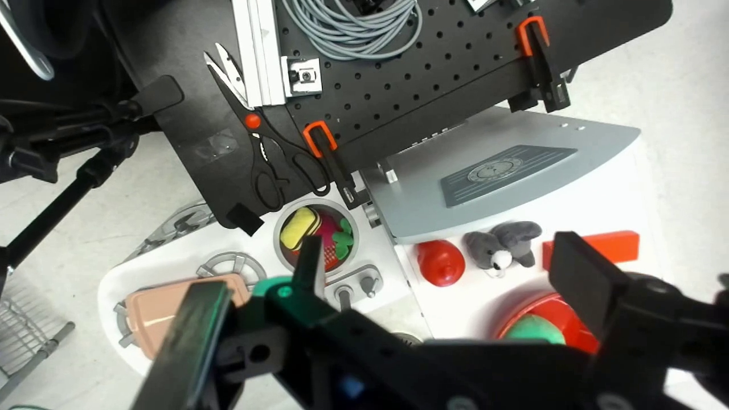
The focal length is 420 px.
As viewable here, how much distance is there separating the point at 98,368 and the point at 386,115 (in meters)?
1.38

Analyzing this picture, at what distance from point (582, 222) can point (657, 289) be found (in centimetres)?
33.4

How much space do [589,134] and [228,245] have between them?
0.62 metres

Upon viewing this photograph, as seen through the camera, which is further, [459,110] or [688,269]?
[688,269]

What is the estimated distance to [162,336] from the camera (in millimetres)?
799

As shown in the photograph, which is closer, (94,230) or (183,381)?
(183,381)

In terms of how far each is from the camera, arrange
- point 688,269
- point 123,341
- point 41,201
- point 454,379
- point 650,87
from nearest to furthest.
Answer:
point 454,379
point 123,341
point 41,201
point 650,87
point 688,269

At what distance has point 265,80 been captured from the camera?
0.43 meters

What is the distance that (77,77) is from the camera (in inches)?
15.63

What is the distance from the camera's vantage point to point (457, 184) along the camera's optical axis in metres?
0.45

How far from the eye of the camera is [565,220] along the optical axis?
0.42 metres

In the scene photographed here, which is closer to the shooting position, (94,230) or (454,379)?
(454,379)

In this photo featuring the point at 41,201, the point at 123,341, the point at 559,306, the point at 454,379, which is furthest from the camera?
the point at 41,201

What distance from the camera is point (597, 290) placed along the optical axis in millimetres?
132

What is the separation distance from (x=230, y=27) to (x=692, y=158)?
1.49 meters

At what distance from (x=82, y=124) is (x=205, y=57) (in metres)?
0.15

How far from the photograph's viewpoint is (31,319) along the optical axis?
1.21 m

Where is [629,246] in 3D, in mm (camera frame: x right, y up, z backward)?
(266, -42, -419)

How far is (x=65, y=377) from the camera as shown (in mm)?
1343

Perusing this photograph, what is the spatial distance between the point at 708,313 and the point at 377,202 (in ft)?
1.35

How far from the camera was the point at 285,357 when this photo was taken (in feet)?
0.38

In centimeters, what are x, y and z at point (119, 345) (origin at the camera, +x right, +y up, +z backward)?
(-47.4, -27.3, -81.2)

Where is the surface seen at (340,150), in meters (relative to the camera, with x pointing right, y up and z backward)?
(-0.027, 0.066, -0.499)
